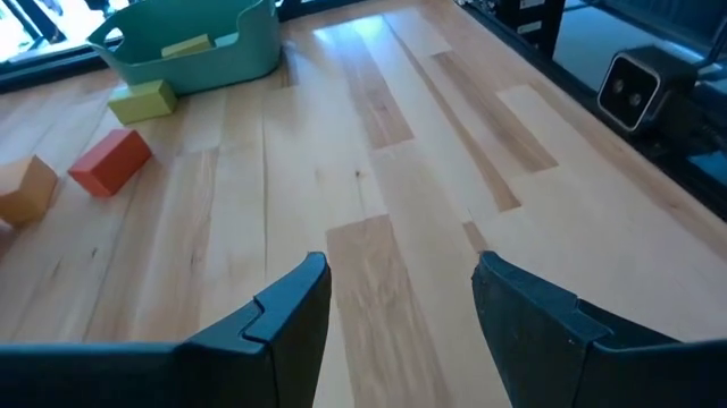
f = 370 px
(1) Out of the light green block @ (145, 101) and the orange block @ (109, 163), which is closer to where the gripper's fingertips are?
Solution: the orange block
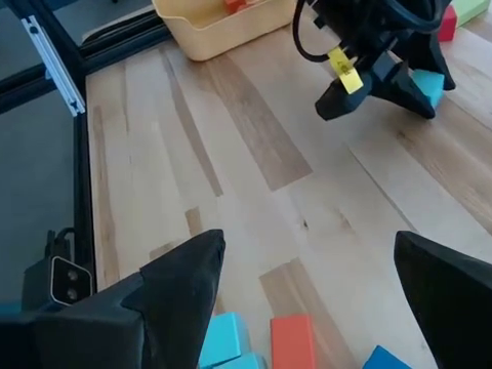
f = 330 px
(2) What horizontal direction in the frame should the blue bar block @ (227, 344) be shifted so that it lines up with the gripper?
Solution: right
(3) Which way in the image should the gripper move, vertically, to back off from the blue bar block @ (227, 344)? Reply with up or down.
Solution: up
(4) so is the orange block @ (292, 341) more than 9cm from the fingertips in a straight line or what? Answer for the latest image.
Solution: yes
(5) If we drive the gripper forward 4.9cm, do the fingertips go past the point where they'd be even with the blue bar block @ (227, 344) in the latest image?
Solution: no
